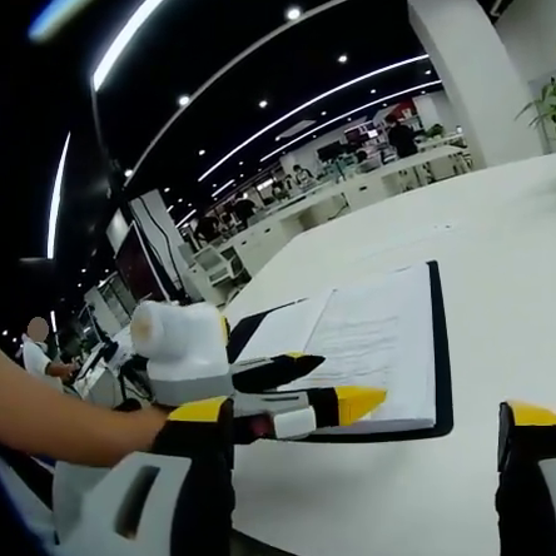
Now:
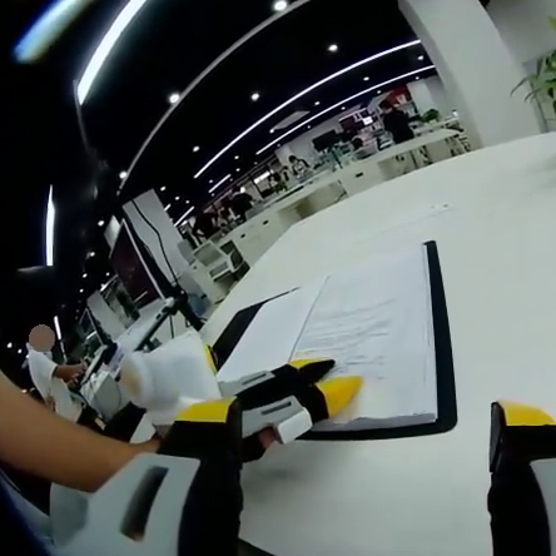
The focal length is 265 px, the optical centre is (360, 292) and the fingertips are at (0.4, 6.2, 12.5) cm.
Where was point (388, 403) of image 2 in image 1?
[391, 409]
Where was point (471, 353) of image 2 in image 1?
[467, 366]
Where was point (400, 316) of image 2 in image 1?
[403, 331]
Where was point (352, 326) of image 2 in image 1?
[357, 337]
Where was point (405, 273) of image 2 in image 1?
[408, 291]
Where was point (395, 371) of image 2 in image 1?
[397, 381]
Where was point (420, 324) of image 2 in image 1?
[421, 339]
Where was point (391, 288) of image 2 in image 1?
[395, 305]
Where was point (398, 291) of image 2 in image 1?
[402, 307]
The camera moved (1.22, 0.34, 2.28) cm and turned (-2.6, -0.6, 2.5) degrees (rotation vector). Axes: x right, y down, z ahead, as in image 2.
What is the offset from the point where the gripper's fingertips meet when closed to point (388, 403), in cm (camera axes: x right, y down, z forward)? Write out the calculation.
In image 1: (391, 409)
Lens distortion: too large to triangulate
Depth by eye: about 20.6 cm
Right of the camera: about 2.3 cm
Down from the camera: about 9.2 cm
From the fingertips = (right, down, depth) - fingertips = (2.3, 9.2, 20.6) - (0.4, 6.2, 12.5) = (1.9, 3.0, 8.1) cm
Would the fingertips close on that exact spot? no
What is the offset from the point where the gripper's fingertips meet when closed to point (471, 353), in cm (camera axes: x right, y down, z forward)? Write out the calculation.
In image 1: (467, 366)
Lens distortion: too large to triangulate
Depth by eye: about 21.9 cm
Right of the camera: about 9.9 cm
Down from the camera: about 5.5 cm
From the fingertips = (right, down, depth) - fingertips = (9.9, 5.5, 21.9) - (0.4, 6.2, 12.5) = (9.5, -0.7, 9.4) cm
Would the fingertips close on that exact spot? no
